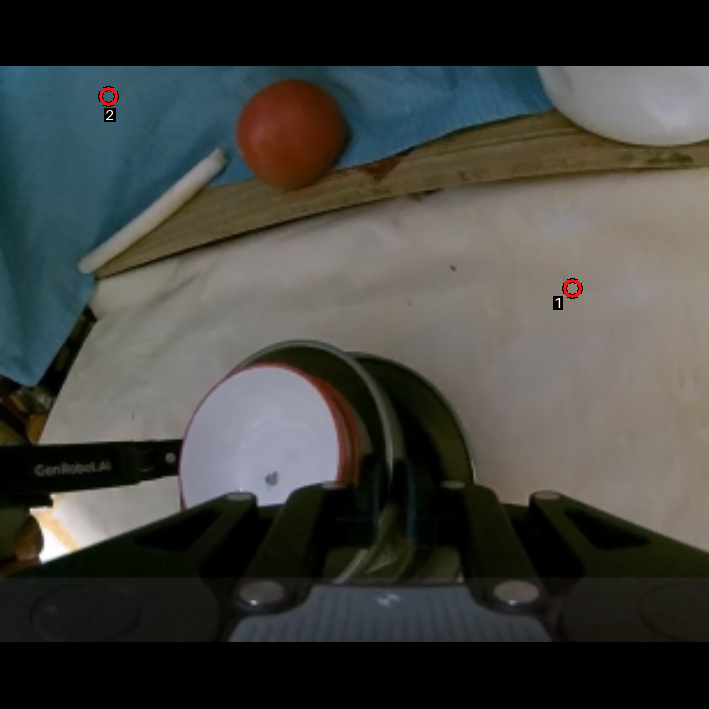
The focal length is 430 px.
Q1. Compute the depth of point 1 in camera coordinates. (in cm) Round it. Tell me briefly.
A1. Relative to the camera, point 1 sits at a depth of 21 cm.

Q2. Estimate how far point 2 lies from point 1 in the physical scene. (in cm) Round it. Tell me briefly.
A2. The direct distance between point 1 and point 2 works out to 38 cm.

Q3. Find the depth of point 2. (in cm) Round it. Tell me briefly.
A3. The range from the camera to point 2 is 27 cm.

